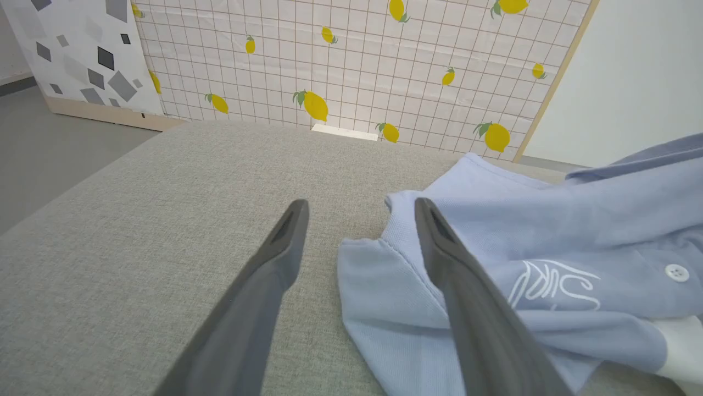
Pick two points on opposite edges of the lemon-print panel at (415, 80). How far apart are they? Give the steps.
Physical size ≈ 123.4 cm
Endpoints: (158, 80), (555, 80)
Size in pixels = 555 - 158 = 397 px
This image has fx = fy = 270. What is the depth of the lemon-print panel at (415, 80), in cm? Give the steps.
Depth = focal length * physical size / size in pixels = 270 * 123.4 / 397 = 83.9 cm
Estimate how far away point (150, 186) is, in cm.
25.5
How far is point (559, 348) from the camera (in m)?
0.153
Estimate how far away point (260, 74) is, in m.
0.832
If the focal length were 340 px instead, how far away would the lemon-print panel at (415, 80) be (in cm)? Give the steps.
Depth = focal length * physical size / size in pixels = 340 * 123.4 / 397 = 105.7 cm
